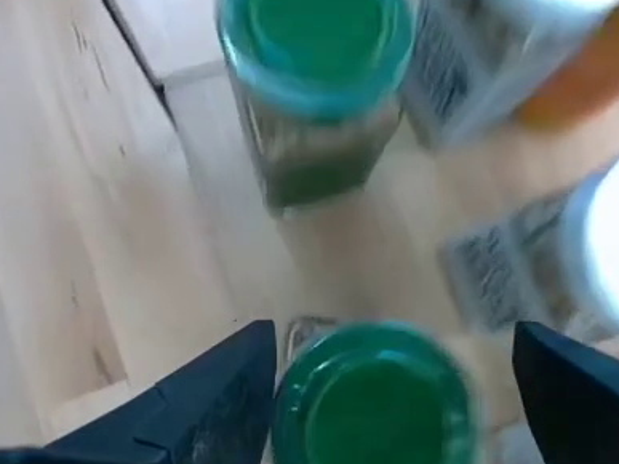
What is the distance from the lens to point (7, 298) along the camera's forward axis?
250 mm

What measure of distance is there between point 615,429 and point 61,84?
27.9 cm

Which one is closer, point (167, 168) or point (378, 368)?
point (378, 368)

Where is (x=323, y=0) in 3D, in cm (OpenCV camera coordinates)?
(0.3, -5.1, 11.7)

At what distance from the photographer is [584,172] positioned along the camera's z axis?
0.743 ft

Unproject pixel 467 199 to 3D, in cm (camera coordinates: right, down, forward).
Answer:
(6.9, -1.4, 22.1)

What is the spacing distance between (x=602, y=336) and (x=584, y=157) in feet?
0.417

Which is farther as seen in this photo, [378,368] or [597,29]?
[597,29]

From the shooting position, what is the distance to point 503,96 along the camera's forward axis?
175mm

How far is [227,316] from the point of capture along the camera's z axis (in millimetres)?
252

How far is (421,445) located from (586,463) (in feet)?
0.109

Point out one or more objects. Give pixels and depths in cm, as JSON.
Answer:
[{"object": "green-capped jar", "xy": [373, 428], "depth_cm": 10.1}]

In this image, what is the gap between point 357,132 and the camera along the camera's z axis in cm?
13.0

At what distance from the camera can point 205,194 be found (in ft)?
0.715

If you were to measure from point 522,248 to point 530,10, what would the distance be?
62mm

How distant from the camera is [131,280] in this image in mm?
254

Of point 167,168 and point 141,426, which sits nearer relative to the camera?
point 141,426

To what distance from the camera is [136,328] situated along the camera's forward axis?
0.250m
